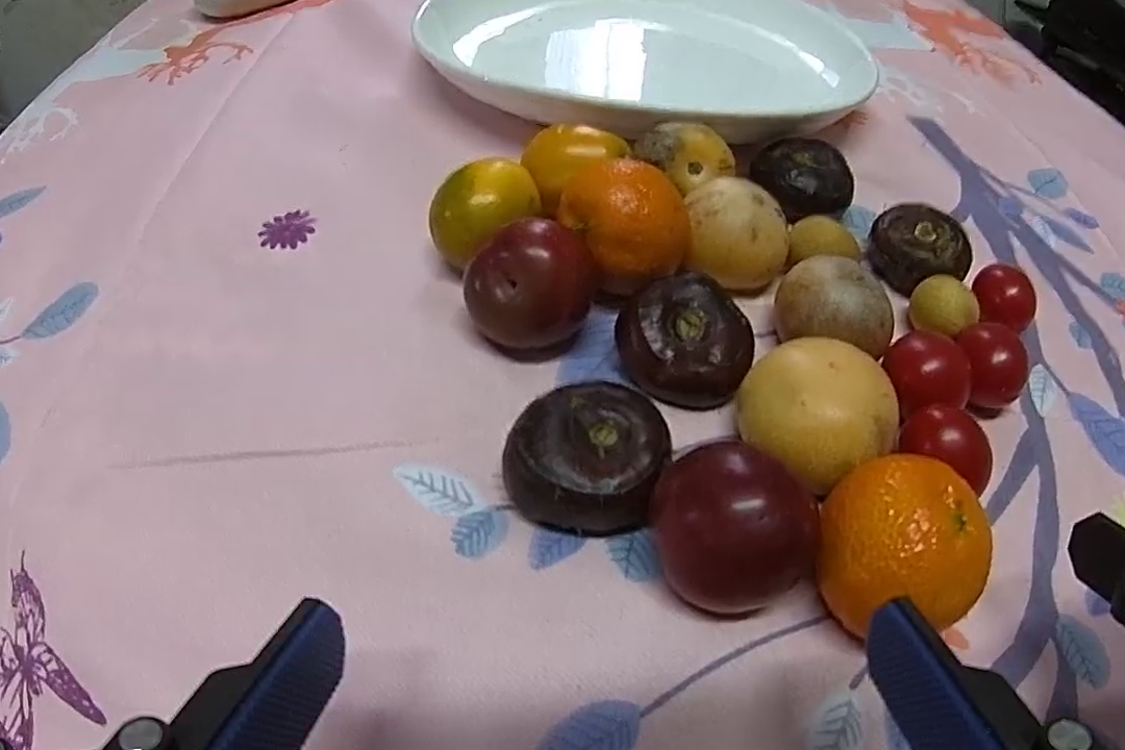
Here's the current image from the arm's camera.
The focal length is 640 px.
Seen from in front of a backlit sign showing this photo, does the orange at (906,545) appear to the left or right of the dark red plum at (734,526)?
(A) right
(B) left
(A)
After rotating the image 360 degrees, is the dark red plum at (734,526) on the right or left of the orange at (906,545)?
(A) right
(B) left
(B)
